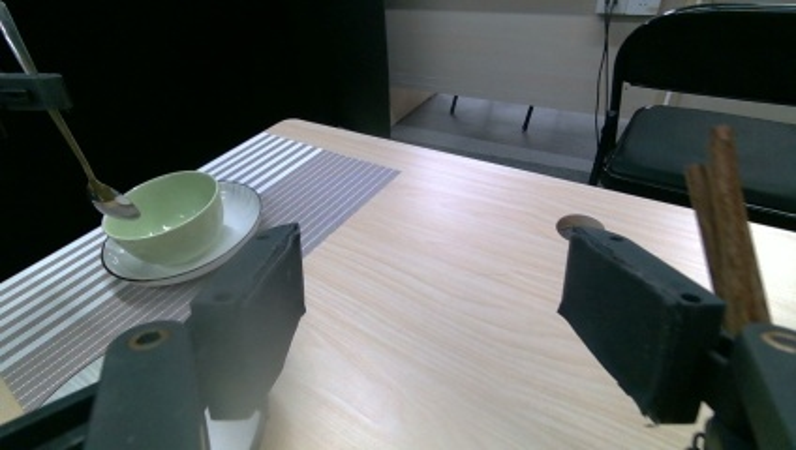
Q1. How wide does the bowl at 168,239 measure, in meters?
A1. Somewhere near 0.117 m.

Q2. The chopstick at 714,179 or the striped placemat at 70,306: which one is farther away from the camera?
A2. I think the striped placemat.

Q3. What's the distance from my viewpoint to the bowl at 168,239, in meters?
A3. 0.402 m, roughly.

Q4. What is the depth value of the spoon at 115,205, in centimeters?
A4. Around 42.2 cm.

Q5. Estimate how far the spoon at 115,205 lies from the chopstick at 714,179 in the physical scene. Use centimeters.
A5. Just about 49.3 cm.

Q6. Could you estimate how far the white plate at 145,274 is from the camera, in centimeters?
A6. Its depth is about 42.9 cm.

